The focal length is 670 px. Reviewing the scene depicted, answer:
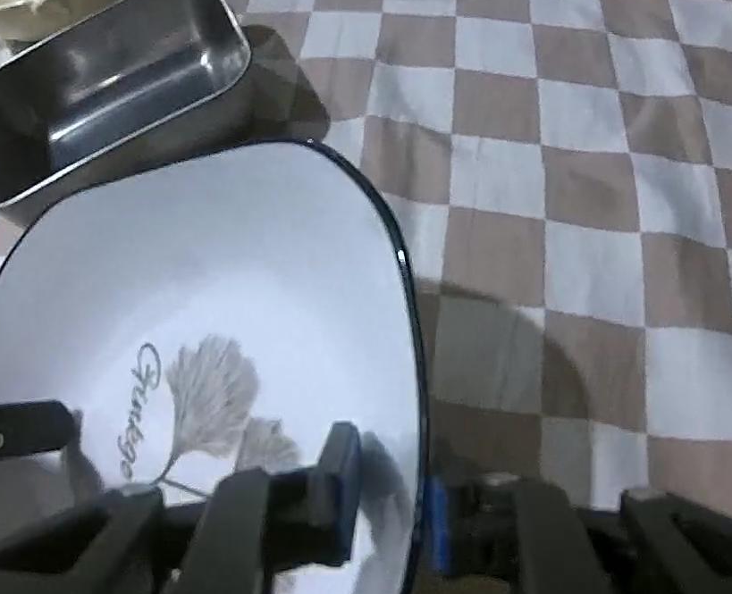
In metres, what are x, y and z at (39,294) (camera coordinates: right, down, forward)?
(-0.109, -0.001, 0.203)

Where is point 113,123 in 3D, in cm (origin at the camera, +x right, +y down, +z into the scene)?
(-13.0, -8.9, 31.7)

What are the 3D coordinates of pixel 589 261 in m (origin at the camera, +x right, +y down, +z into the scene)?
(0.084, -0.013, 0.240)

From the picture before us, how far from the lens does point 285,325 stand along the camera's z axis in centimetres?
17.6

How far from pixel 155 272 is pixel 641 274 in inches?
6.75

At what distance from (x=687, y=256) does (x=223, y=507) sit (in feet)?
0.695

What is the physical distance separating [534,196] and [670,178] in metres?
0.060

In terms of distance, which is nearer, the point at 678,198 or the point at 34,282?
the point at 34,282

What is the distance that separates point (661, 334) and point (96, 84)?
0.295 metres

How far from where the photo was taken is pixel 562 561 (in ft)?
0.228

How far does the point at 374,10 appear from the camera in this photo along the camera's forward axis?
32.7cm

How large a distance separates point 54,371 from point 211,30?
19.2 centimetres

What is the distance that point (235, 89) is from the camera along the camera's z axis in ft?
0.831

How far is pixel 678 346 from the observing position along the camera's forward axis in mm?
219

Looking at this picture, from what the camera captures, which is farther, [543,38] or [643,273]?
[543,38]

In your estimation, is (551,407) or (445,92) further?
(445,92)

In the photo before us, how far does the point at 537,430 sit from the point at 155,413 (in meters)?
0.123

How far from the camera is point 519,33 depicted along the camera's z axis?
304mm

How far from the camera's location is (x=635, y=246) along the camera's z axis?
0.240 metres

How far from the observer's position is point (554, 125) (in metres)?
0.274

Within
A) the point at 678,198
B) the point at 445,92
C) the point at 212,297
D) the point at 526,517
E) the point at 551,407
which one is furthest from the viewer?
the point at 445,92

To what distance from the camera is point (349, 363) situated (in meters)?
0.159

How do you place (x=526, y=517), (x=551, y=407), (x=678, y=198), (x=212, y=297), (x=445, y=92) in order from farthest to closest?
1. (x=445, y=92)
2. (x=678, y=198)
3. (x=551, y=407)
4. (x=212, y=297)
5. (x=526, y=517)
